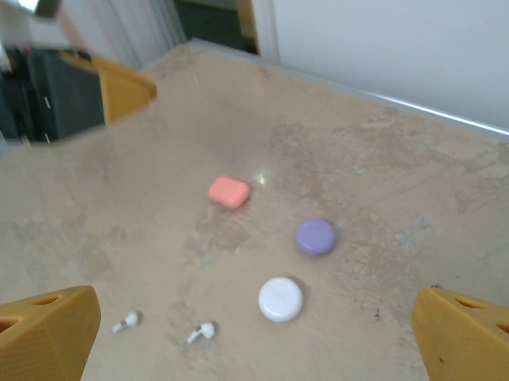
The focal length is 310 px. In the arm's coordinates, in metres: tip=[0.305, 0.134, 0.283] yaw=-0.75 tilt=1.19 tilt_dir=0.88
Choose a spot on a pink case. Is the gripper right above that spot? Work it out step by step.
Pink case: at (227, 190)
Going straight down, the gripper lands: below the picture
Error right in the picture ≈ -0.079 m
Error up in the picture ≈ 0.262 m
Picture right, in the arm's axes = (cos(yaw), sin(yaw)) = (cos(-0.75), sin(-0.75)) = (0.732, -0.682)
Picture up, in the arm's axes = (-sin(yaw), cos(yaw)) = (0.682, 0.732)
Move = error right × picture right + error up × picture up = -0.079 × (0.732, -0.682) + 0.262 × (0.682, 0.732) = (0.121, 0.246) m
Goal = tip + move = (0.305, 0.134) + (0.121, 0.246) = (0.426, 0.380) m
Length of the move = √(0.121² + 0.246²) = 0.274 m
Lined up (within 0.02 m)? 0.274 ≥ 0.02, so no
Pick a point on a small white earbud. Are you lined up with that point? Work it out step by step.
Small white earbud: at (207, 329)
Going straight down, the gripper lands: below the picture
Error right in the picture ≈ -0.093 m
Error up in the picture ≈ 0.073 m
Picture right, in the arm's axes = (cos(yaw), sin(yaw)) = (cos(-0.75), sin(-0.75)) = (0.732, -0.682)
Picture up, in the arm's axes = (-sin(yaw), cos(yaw)) = (0.682, 0.732)
Move = error right × picture right + error up × picture up = -0.093 × (0.732, -0.682) + 0.073 × (0.682, 0.732) = (-0.018, 0.117) m
Goal = tip + move = (0.305, 0.134) + (-0.018, 0.117) = (0.287, 0.251) m
Length of the move = √((-0.018)² + 0.117²) = 0.118 m
Lined up (within 0.02 m)? 0.118 ≥ 0.02, so no
